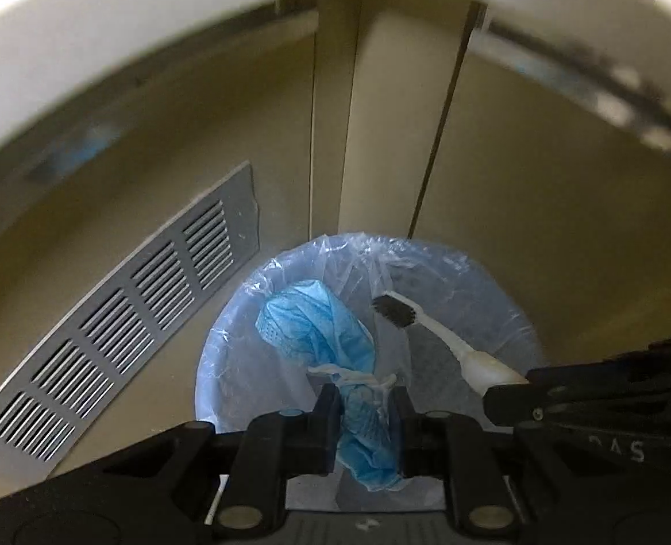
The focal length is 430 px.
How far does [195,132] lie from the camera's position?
186 mm

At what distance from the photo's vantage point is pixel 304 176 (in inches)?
11.75

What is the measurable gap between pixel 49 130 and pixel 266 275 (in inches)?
8.32

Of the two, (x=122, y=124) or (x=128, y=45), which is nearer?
(x=128, y=45)

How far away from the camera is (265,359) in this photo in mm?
333

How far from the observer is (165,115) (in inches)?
6.43

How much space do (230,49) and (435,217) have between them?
0.20m

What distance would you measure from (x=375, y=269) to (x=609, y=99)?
0.21m

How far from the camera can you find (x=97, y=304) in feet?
0.61

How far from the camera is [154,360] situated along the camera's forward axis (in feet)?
0.84

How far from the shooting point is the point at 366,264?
0.34 metres

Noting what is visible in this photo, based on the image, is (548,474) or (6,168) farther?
(6,168)

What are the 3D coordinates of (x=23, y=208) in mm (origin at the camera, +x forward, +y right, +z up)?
(122, -112, 24)

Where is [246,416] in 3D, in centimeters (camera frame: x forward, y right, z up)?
(29.5, -6.6, -10.4)

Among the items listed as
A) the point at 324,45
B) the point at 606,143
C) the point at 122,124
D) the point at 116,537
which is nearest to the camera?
the point at 116,537

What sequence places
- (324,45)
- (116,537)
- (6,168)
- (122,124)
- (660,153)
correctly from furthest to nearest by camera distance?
(324,45), (660,153), (122,124), (6,168), (116,537)

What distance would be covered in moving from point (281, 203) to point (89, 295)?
14.9 cm

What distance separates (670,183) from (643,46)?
83 millimetres

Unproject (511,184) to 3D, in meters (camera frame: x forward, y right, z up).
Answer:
(0.255, 0.112, 0.058)

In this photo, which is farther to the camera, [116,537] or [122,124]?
[122,124]

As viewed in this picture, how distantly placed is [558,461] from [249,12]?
0.636 ft

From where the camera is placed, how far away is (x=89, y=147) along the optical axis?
0.14 metres
